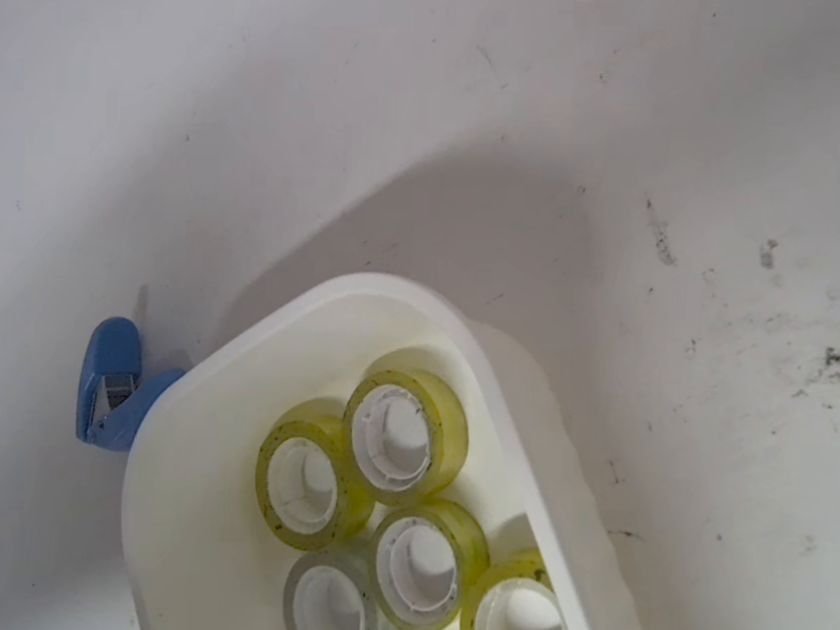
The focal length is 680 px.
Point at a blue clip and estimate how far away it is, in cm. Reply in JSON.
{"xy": [116, 400], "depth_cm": 33.0}
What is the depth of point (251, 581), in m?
0.276
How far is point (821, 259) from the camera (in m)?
0.197
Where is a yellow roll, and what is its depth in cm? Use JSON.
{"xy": [311, 492], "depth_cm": 27.6}
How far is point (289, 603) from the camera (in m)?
0.269
